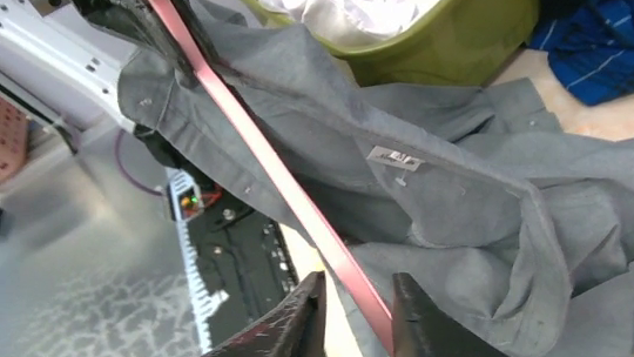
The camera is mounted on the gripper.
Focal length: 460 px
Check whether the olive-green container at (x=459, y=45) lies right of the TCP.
yes
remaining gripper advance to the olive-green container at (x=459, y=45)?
34.1 centimeters.
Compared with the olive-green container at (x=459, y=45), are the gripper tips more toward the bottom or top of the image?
Bottom.
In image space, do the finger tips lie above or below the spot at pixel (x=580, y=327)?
Above.
